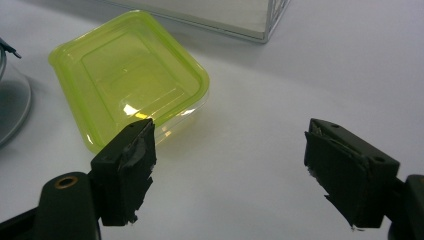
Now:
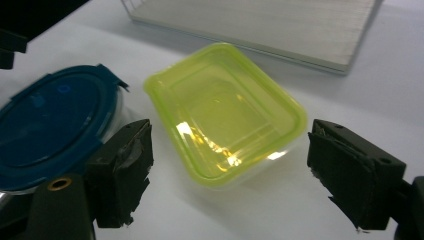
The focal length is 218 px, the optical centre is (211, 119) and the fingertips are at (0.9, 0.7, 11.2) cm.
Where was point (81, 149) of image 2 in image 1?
out of view
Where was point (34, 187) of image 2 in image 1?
out of view
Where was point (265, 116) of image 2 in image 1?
[174, 80]
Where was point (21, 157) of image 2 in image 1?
out of view
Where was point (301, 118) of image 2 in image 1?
[203, 81]
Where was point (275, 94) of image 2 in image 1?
[183, 60]
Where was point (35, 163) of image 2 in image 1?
out of view
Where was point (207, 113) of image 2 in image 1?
[117, 83]
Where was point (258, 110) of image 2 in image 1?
[168, 77]
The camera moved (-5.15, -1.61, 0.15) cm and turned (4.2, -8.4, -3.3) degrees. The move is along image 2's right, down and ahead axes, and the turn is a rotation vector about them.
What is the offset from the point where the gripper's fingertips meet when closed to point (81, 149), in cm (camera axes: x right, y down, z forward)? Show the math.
Match in image 1: out of view, so can't triangulate
Estimated depth ≈ 18.7 cm
Right of the camera ≈ -11.3 cm
Down from the camera ≈ 2.6 cm
From the fingertips = (right, down, depth) − fingertips = (-11.3, 2.6, 18.7) − (0.9, 0.7, 11.2) = (-12.2, 1.9, 7.5) cm
Between the fingers? no
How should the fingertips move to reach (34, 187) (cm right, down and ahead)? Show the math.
Match in image 1: out of view, so can't triangulate
Estimated depth ≈ 17.9 cm
Right of the camera ≈ -14.7 cm
Down from the camera ≈ 5.6 cm
From the fingertips = (right, down, depth) − fingertips = (-14.7, 5.6, 17.9) − (0.9, 0.7, 11.2) = (-15.6, 4.9, 6.7) cm
Between the fingers? no
